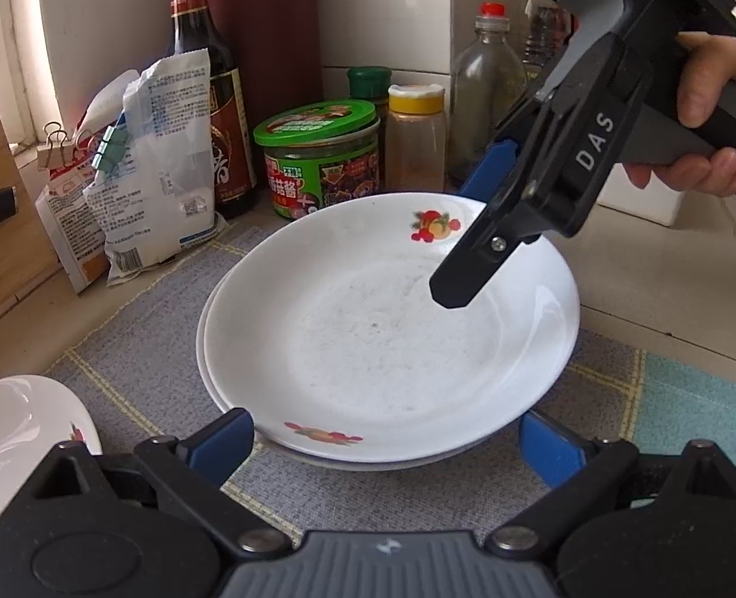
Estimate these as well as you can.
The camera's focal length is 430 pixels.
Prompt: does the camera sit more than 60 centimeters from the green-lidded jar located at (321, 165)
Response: No.

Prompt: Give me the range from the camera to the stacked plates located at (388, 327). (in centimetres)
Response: 20

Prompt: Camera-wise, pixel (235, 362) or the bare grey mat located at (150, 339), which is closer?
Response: pixel (235, 362)

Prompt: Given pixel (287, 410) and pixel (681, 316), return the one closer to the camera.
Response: pixel (287, 410)

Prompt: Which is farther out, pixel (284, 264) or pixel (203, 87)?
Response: pixel (203, 87)

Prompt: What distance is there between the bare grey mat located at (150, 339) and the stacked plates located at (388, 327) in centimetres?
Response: 16

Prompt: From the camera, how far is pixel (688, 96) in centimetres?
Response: 13

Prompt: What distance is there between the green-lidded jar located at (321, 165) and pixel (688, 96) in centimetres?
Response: 25

